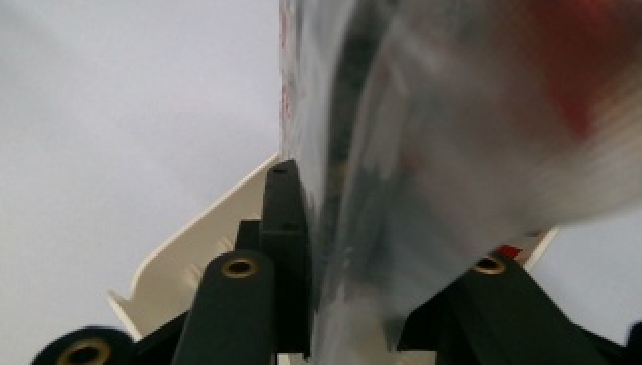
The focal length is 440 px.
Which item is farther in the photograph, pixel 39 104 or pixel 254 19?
pixel 254 19

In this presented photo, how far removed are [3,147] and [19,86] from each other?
6.2 cm

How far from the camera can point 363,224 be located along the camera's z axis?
2.58 inches

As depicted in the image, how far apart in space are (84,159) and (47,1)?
0.20 meters

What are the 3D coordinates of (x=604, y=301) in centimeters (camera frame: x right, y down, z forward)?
(18.1, 7.6, 29.4)

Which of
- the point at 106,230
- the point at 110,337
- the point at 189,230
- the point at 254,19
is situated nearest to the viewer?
the point at 110,337

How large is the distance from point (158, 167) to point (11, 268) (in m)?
0.12

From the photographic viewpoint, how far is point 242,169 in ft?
1.07

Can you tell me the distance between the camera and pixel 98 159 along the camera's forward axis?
0.33 m

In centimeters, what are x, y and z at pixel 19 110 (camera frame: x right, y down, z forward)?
(-24.7, -5.9, 34.3)

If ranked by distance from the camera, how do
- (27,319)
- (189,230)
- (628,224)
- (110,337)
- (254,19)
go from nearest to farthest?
(110,337)
(189,230)
(27,319)
(628,224)
(254,19)

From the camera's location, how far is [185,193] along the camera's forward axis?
0.31 meters

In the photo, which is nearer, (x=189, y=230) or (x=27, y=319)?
(x=189, y=230)

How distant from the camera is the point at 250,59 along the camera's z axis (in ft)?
1.26

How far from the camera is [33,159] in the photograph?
32.2 cm

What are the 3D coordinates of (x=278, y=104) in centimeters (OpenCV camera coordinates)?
(-3.5, -6.4, 35.7)

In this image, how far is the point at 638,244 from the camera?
1.032ft

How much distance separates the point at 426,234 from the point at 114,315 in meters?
0.26

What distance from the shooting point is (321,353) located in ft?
0.25

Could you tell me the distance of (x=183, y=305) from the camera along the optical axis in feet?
0.90

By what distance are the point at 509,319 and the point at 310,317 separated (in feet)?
0.10

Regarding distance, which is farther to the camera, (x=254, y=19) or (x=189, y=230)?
(x=254, y=19)

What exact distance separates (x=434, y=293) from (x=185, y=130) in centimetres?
30.2
